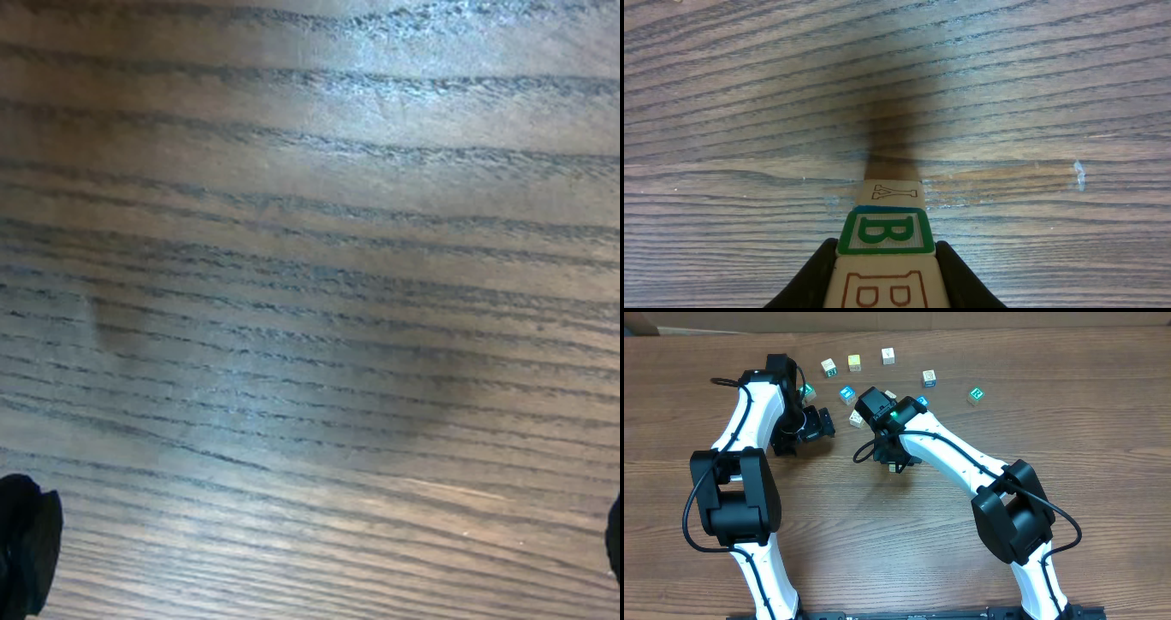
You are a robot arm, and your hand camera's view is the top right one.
(1) wrist camera vertical offset from the tool axis to the tower at (884, 232)
(Unit: cm)
Solution: Up: 0.9 centimeters.
(2) For this image, determine the depth of the tower at (884, 232). (Unit: cm)
Solution: 9.1 centimeters.
(3) Are my finger tips less than 5 centimeters off from the pale cube at (889, 289)? Yes or no?
Solution: Yes.
(4) From the jaws, how far left or right is the tower at (884, 232)? (Unit: cm)
Solution: Left: 0.3 centimeters.
